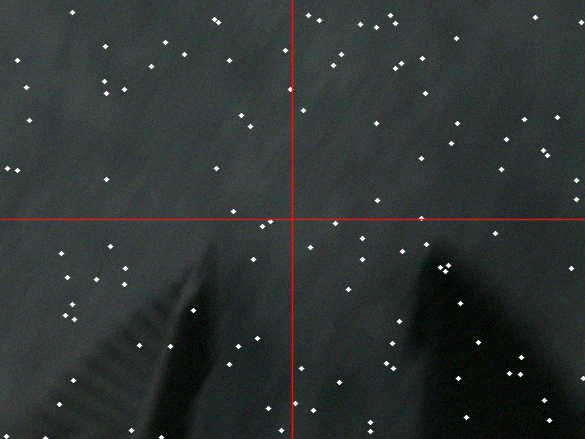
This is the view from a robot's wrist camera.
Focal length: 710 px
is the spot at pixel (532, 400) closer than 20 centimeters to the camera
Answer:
Yep
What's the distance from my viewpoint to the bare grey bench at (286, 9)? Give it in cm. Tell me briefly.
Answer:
It's about 13.1 centimeters away.
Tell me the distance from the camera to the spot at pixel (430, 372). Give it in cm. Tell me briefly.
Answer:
Estimated at 10.2 centimeters.
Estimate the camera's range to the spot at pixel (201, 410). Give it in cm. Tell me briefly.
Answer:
The spot at pixel (201, 410) sits about 13.6 centimeters away.
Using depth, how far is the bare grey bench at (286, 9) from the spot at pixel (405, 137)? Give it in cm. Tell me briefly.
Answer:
About 3.3 centimeters, straight-line.
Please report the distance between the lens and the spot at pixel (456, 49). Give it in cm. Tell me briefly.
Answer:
Close to 13.7 centimeters.
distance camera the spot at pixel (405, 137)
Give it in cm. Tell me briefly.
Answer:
13.7 centimeters.
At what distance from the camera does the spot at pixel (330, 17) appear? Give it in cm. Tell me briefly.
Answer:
The spot at pixel (330, 17) sits about 13.3 centimeters away.
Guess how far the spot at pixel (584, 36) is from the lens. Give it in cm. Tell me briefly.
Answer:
Maybe 14.1 centimeters.
